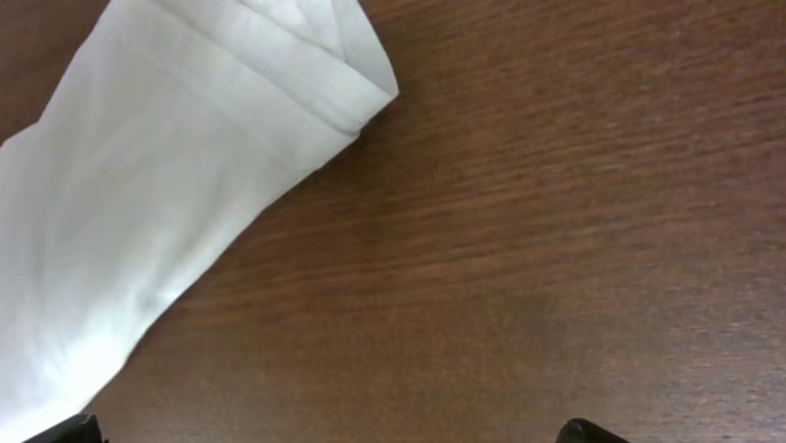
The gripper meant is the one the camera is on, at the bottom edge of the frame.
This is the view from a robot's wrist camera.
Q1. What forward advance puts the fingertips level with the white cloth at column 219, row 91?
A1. roughly 13.3 centimeters

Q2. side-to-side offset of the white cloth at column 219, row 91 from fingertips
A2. left: 4.5 centimeters

